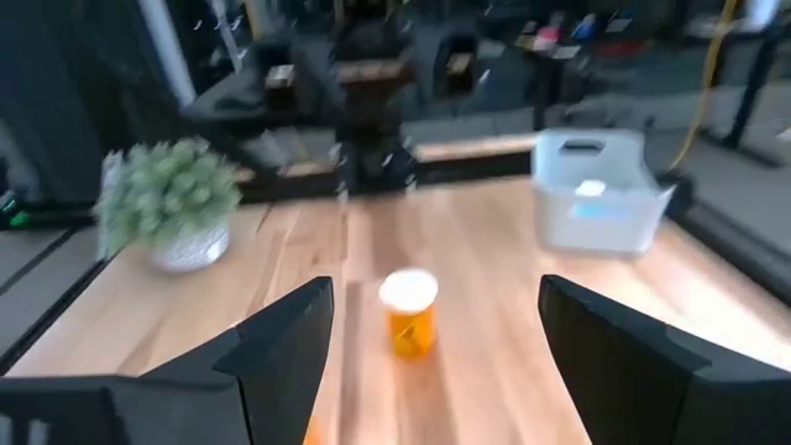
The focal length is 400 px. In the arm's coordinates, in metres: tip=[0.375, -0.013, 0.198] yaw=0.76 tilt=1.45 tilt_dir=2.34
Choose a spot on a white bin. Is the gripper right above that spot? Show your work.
White bin: pixel (600, 220)
Spot straight below the gripper: below the image
Error right in the image ≈ 0.192 m
Error up in the image ≈ 0.301 m
Image right, in the arm's axes = (cos(yaw), sin(yaw)) = (cos(0.76), sin(0.76)) = (0.725, 0.689)
Image up, in the arm's axes = (-sin(yaw), cos(yaw)) = (-0.689, 0.725)
Move = error right * image right + error up * image up = 0.192 * (0.725, 0.689) + 0.301 * (-0.689, 0.725) = (-0.068, 0.351) m
Goal = tip + move = (0.375, -0.013) + (-0.068, 0.351) = (0.307, 0.338) m
Distance to move = sqrt((-0.068)^2 + 0.351^2) = 0.358 m
Lined up (within 0.02 m)? 0.358 >= 0.02, so no
